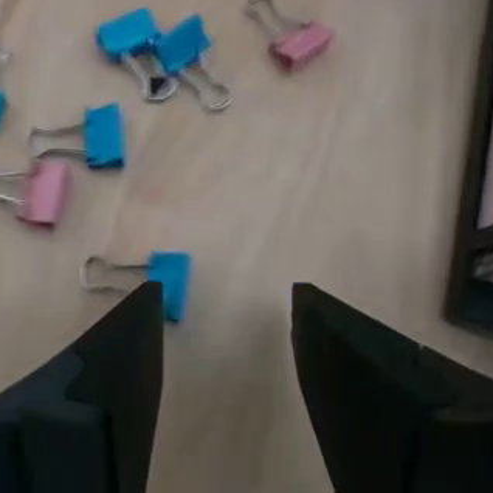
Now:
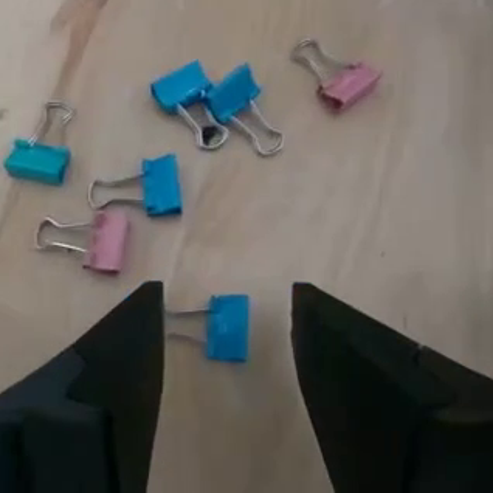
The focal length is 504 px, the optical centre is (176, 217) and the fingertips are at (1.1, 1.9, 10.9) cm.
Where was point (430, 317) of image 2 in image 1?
[368, 279]
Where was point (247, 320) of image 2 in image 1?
[186, 278]
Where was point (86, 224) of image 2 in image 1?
[21, 173]
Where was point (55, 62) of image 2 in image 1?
out of view
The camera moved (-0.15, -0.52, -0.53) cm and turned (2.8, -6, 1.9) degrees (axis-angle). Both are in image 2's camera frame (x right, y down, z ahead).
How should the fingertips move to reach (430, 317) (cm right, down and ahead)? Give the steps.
In image 1: (368, 279)
Lens distortion: small
With the camera's turn undone = (368, 279) rotated by (-2.8, 6, -1.9) degrees = (435, 300)
Disparity in y = 300 − 317 = -17 px
Pixels from centre = 300 − 217 = 83 px
Depth = (focal length × move down − pixels from centre × move ahead) / disparity = (504 × (-0.52) − 83 × (-0.53)) / (-17) = (-262.08 − (-43.99)) / (-17) = -218.09 / (-17) = 12.8 cm
Right of the camera = (x − centre x) × depth / focal length = (430 − 176) × 12.8 / 504 = 6.5 cm
Down from the camera = (y − centre y) × depth / focal length = (317 − 217) × 12.8 / 504 = 2.5 cm
Offset = (right, down, depth) − fingertips = (6.5, 2.5, 12.8) − (1.1, 1.9, 10.9) = (5.4, 0.6, 1.9) cm
Is that point where the fingertips would close? no
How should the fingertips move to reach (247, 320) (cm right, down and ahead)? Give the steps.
In image 1: (186, 278)
Lens distortion: small
With the camera's turn undone = (186, 278) rotated by (-2.8, 6, -1.9) degrees = (242, 303)
Disparity in y = 303 − 320 = -17 px
Pixels from centre = 303 − 217 = 86 px
Depth = (focal length × move down − pixels from centre × move ahead) / disparity = (504 × (-0.52) − 86 × (-0.53)) / (-17) = (-262.08 − (-45.58)) / (-17) = -216.5 / (-17) = 12.7 cm
Right of the camera = (x − centre x) × depth / focal length = (247 − 176) × 12.7 / 504 = 1.8 cm
Down from the camera = (y − centre y) × depth / focal length = (320 − 217) × 12.7 / 504 = 2.6 cm
Offset = (right, down, depth) − fingertips = (1.8, 2.6, 12.7) − (1.1, 1.9, 10.9) = (0.7, 0.7, 1.8) cm
Is that point where the fingertips would close? maybe
